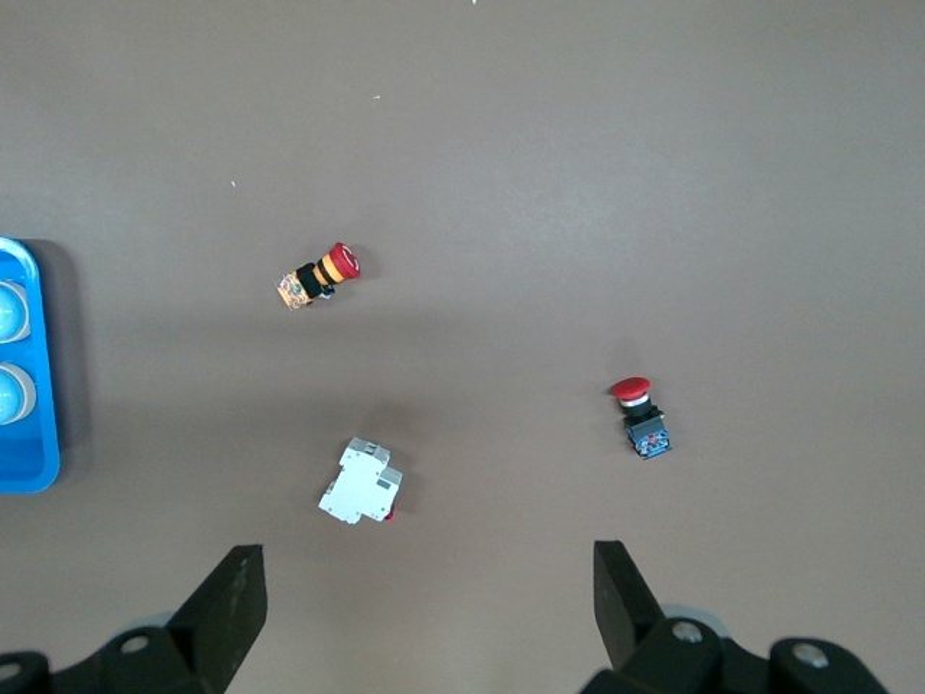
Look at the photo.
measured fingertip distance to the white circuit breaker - 422 mm.
